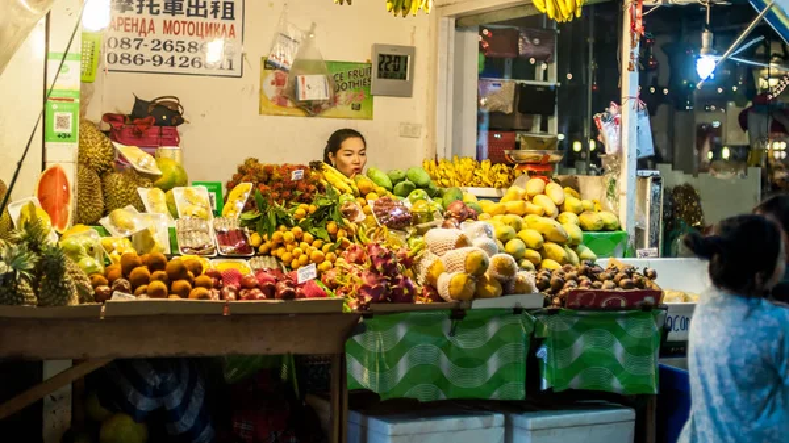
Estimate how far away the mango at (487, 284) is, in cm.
515.6
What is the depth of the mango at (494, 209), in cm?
657.4
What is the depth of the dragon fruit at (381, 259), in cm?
503.1
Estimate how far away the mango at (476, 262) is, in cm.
508.2
